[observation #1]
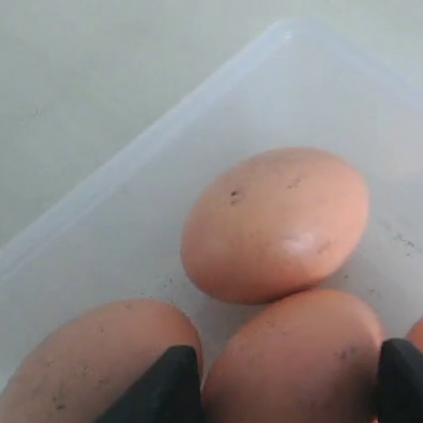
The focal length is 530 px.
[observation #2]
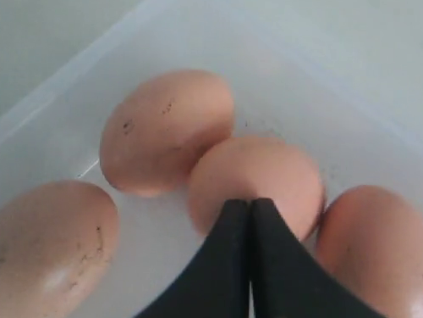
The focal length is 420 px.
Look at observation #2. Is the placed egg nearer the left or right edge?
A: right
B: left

A

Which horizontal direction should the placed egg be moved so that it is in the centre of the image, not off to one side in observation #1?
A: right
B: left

B

